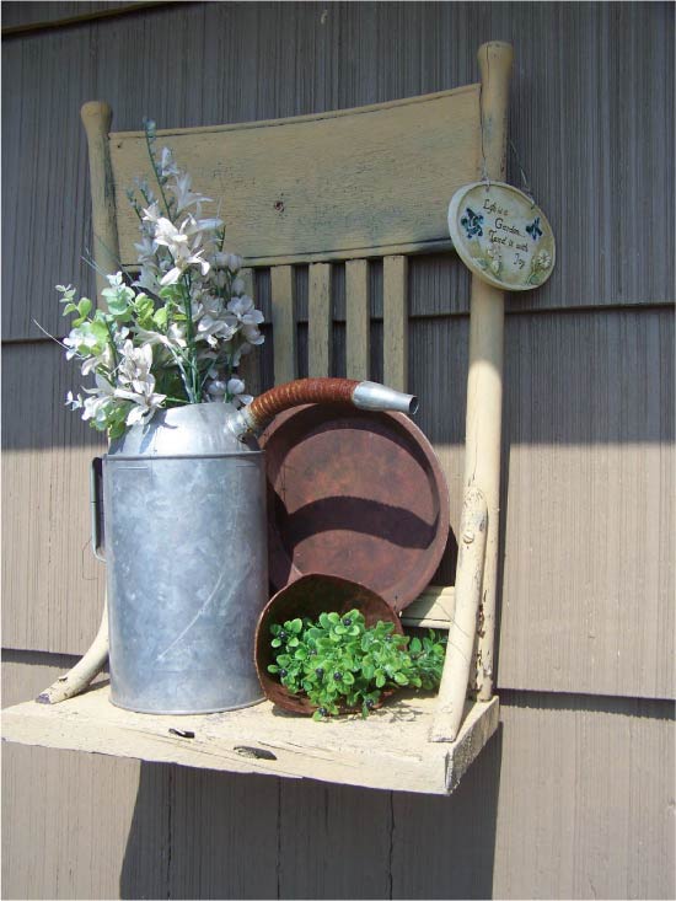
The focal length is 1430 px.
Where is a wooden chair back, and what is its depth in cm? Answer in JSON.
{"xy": [358, 225], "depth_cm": 150.7}
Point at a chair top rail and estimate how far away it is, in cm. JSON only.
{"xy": [323, 177], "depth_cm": 152.3}
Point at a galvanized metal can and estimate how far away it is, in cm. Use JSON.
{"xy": [183, 563], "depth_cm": 137.7}
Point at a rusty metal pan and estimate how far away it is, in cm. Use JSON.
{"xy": [354, 500], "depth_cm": 149.3}
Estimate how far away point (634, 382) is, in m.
1.463
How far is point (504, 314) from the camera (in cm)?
147.8
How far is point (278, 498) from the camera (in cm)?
152.3
